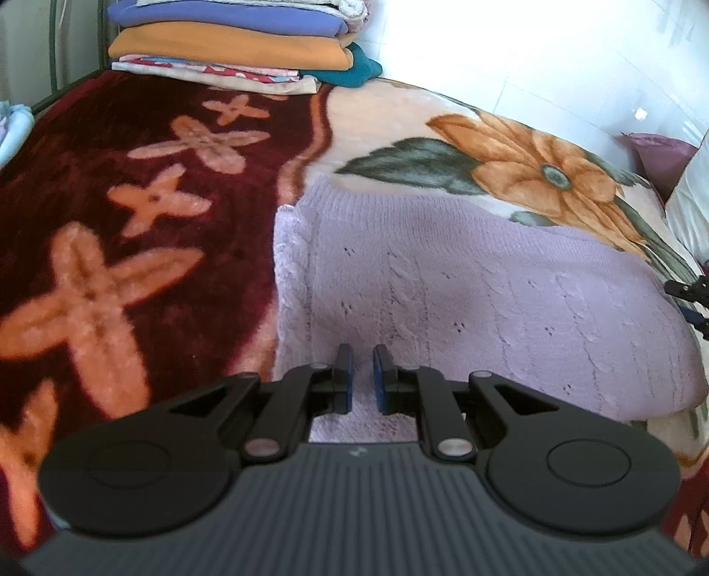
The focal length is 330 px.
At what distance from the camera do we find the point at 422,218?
28.1 cm

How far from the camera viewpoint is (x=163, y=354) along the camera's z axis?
0.518 ft

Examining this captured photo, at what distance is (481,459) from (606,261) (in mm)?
374

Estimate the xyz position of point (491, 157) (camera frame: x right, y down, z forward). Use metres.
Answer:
(0.220, -0.193, 0.499)

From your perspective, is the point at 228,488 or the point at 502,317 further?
the point at 502,317

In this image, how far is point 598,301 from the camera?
23.9 centimetres

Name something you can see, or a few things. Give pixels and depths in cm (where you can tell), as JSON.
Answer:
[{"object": "pillow", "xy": [691, 208]}, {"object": "floral blanket", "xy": [132, 221], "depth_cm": 22.1}, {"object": "white tiled wall", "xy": [531, 53], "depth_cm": 59.1}, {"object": "lilac knitted garment", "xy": [443, 283], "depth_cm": 22.2}]

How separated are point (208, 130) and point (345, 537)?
425 millimetres

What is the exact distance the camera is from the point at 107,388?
13.2 centimetres

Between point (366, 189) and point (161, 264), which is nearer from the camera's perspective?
point (161, 264)

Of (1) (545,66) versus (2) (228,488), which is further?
(1) (545,66)

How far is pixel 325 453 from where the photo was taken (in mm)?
58

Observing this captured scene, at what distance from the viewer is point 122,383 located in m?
0.138

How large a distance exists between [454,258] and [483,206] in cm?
13.9

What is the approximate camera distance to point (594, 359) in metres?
0.194

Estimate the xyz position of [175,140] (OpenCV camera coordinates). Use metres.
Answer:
(-0.213, -0.152, 0.316)

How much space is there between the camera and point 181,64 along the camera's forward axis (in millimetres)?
406

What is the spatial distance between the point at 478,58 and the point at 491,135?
10.83 inches
